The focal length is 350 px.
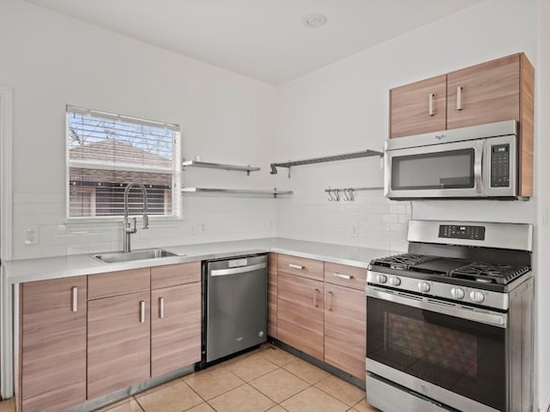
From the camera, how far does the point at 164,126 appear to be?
3.27m

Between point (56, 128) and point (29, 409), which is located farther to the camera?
point (56, 128)

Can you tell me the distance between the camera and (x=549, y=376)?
2.36 m

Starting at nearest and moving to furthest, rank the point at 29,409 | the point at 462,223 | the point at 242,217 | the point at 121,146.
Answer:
the point at 29,409 → the point at 462,223 → the point at 121,146 → the point at 242,217

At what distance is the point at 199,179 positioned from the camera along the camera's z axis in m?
3.52

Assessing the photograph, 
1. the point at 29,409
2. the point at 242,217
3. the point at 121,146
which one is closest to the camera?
the point at 29,409

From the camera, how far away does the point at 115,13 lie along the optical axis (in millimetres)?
2630

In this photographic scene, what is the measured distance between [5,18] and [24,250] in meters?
1.64

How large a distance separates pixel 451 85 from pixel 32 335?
299 centimetres

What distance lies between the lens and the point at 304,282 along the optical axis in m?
2.88

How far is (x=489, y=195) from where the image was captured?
2049mm

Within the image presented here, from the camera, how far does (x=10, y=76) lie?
8.06 ft

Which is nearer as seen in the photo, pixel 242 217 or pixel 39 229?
pixel 39 229

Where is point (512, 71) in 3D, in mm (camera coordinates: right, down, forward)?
(1393, -792, 2017)

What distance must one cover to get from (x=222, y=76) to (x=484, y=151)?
2653 millimetres

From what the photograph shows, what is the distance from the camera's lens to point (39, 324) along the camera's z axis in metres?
2.02

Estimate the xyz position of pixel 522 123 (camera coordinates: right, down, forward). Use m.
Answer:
(1.45, -0.49, 2.01)

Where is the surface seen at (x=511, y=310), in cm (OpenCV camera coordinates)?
(121, 53, 175)

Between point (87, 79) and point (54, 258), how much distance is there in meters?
1.43

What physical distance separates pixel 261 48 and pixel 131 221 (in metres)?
1.96

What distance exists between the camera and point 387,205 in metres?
2.99

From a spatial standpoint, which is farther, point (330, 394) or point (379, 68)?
point (379, 68)

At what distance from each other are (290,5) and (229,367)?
2852mm
